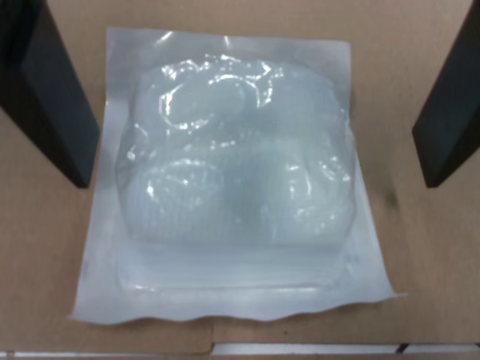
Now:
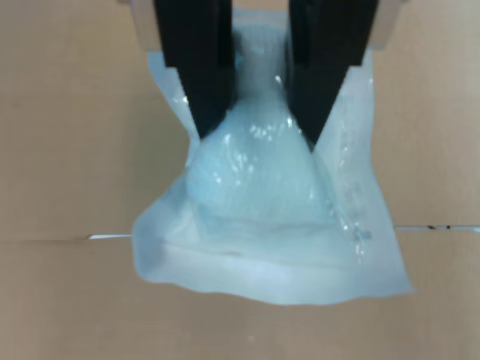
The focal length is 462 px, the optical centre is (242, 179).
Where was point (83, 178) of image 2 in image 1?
out of view
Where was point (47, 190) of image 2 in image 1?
out of view
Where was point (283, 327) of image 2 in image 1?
out of view
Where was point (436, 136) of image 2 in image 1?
out of view
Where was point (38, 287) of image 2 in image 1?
out of view
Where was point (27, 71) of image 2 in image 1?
out of view
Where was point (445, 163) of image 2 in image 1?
out of view
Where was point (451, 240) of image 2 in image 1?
out of view
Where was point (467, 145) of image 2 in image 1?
out of view
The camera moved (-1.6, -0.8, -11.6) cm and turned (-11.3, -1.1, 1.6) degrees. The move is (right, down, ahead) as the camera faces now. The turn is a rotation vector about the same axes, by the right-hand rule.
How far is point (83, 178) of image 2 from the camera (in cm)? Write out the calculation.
Match in image 1: out of view, so can't triangulate
Depth ≈ 22.7 cm
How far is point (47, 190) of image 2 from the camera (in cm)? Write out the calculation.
Match in image 1: out of view, so can't triangulate
Depth ≈ 22.4 cm
